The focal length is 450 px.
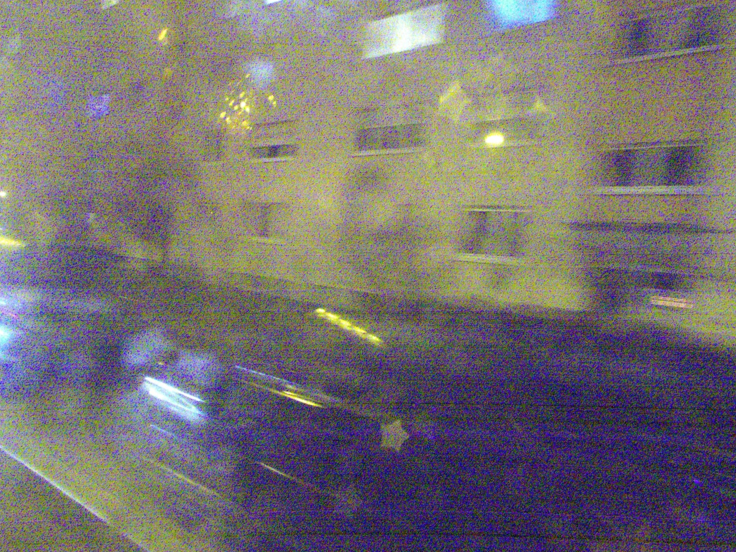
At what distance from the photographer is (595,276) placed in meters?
10.3

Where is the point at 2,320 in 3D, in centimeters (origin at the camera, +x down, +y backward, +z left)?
(40, -432, 342)

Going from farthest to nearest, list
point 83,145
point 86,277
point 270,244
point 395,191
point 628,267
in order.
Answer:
point 83,145 > point 270,244 > point 395,191 > point 628,267 > point 86,277

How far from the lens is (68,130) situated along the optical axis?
83.0 ft

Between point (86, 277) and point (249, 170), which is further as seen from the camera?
point (249, 170)

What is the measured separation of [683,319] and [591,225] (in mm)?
2619

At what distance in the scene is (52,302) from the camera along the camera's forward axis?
465 centimetres

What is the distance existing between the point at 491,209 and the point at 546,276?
2164mm

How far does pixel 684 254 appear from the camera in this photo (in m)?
8.26

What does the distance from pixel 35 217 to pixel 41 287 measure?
24.5 m

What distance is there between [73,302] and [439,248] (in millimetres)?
8706

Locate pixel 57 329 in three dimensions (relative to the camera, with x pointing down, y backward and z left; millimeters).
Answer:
(523, -4678, 3156)

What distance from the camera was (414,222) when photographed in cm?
1252

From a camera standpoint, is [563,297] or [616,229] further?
[563,297]

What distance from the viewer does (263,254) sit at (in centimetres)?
1599

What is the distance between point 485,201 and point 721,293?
203 inches

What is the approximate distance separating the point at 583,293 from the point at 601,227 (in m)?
1.46

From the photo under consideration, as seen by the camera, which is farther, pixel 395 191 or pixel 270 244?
pixel 270 244

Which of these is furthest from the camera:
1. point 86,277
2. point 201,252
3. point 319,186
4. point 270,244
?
point 201,252

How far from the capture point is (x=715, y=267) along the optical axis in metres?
8.48

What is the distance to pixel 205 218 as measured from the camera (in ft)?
60.6

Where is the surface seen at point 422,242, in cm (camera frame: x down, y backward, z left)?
(-85, -1199, -146)

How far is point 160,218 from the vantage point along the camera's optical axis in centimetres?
1378
